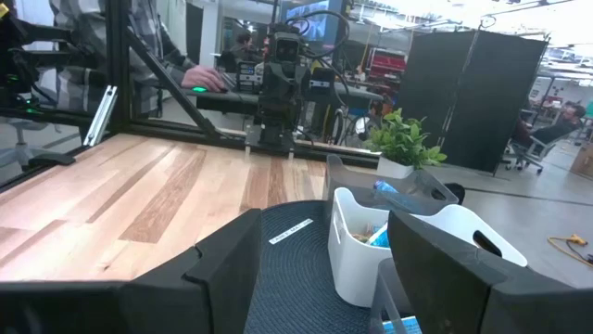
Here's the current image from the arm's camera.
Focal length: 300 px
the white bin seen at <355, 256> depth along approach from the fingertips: 16 centimetres
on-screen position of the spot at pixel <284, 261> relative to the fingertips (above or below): below
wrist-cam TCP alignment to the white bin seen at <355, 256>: right 5 centimetres, down 13 centimetres
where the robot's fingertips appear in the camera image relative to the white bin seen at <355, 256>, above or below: above
